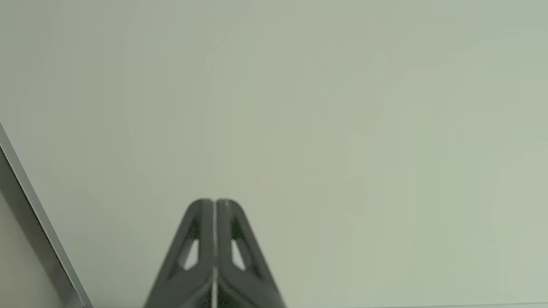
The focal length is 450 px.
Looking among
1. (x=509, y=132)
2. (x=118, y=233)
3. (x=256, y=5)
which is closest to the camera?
(x=256, y=5)

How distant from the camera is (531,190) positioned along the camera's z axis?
688mm

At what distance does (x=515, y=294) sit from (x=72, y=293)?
87.8 centimetres

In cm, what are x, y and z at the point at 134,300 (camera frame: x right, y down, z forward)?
(-27.5, 29.1, 82.9)

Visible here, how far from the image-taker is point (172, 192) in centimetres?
69.4

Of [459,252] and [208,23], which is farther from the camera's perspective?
[459,252]

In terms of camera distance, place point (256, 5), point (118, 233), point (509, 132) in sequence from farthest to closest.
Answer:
point (118, 233) → point (509, 132) → point (256, 5)

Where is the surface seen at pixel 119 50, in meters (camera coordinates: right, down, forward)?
(-0.202, -0.139, 0.568)

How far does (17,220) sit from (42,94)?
11.81 inches

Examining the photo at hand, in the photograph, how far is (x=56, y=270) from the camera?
86.4 cm

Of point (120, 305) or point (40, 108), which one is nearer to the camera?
point (40, 108)

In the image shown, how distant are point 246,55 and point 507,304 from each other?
654 mm

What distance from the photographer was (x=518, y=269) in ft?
2.556

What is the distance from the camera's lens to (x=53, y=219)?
71.9 centimetres

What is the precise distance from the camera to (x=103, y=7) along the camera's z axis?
1.767ft

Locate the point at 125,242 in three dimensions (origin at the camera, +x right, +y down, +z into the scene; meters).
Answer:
(-0.263, 0.157, 0.748)

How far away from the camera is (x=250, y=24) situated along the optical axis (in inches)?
22.03

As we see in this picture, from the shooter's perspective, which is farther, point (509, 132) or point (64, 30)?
point (509, 132)

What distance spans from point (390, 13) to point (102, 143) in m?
0.427

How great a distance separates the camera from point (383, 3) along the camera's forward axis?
54.8 centimetres

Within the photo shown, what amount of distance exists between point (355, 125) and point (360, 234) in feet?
0.669

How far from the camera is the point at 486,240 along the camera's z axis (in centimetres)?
74.6

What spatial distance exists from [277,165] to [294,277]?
24.4cm
